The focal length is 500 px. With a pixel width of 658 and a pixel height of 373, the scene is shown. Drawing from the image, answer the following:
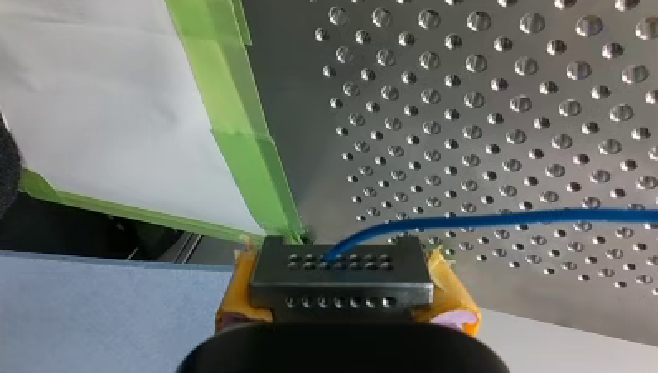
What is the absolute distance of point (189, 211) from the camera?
0.429 meters

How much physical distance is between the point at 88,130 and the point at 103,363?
339 millimetres

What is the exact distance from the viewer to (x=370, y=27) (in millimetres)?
223

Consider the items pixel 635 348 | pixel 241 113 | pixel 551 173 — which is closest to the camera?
pixel 551 173

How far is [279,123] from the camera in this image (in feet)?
0.965

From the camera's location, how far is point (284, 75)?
263 millimetres

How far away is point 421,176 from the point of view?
28.5 cm

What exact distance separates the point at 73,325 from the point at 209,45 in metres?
0.414

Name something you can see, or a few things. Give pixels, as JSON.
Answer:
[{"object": "blue cable", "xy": [516, 216]}]

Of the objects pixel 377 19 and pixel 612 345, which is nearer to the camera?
pixel 377 19

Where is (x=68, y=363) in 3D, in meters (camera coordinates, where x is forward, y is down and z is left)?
(0.611, 0.218, 0.319)

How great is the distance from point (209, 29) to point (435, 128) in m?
0.125

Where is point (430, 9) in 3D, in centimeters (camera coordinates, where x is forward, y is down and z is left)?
(20.7, -7.2, -4.1)

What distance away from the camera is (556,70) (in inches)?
8.15

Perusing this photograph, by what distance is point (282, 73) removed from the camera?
0.861 ft

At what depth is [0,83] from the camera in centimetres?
39.7

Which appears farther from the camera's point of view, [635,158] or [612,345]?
[612,345]

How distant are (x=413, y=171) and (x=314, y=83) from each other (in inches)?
2.98
